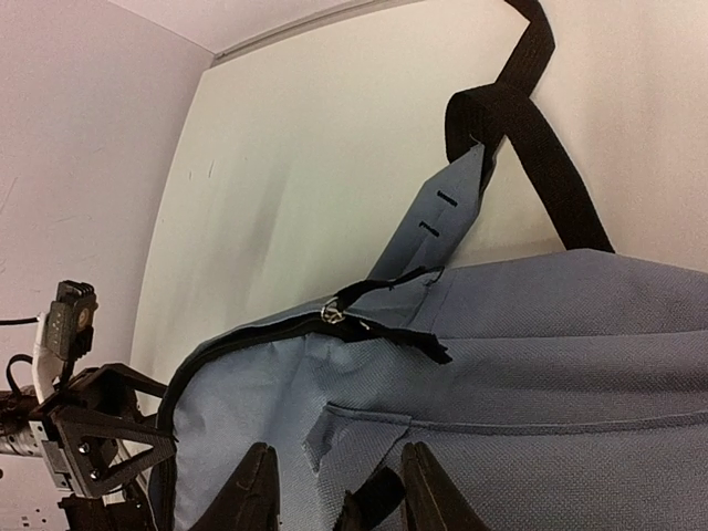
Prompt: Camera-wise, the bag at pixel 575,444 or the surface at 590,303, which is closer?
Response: bag at pixel 575,444

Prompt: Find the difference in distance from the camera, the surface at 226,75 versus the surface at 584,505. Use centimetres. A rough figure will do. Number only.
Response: 45

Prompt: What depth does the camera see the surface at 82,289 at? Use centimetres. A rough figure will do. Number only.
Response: 23

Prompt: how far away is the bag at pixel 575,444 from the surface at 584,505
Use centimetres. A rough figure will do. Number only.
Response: 2

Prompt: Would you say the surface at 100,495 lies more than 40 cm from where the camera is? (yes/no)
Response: no

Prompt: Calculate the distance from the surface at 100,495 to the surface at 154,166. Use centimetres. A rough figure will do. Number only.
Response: 54

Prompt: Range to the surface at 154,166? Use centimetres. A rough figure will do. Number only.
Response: 59

